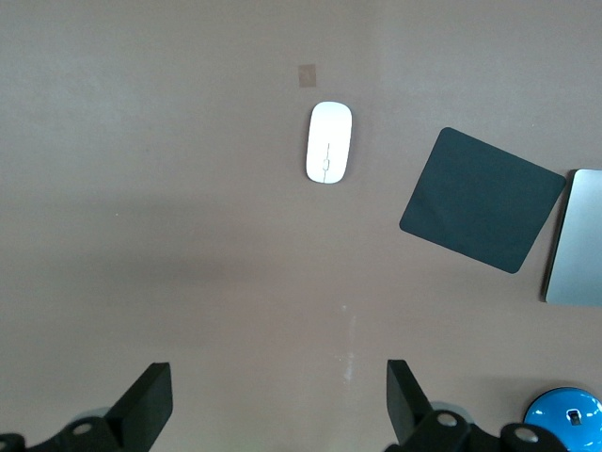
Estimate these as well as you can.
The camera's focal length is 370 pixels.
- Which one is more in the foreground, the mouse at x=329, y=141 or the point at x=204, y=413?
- Looks like the mouse at x=329, y=141.
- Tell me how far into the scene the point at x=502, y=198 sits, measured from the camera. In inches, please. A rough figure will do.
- I'd say 21 inches.
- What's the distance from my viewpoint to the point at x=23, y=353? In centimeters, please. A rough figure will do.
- It's 60 centimeters away.
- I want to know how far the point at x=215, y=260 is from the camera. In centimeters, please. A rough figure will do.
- Looks like 56 centimeters.
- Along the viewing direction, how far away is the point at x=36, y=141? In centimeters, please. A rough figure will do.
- It's roughly 52 centimeters from the lens.
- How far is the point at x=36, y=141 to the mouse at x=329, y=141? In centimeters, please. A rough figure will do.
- My estimate is 42 centimeters.
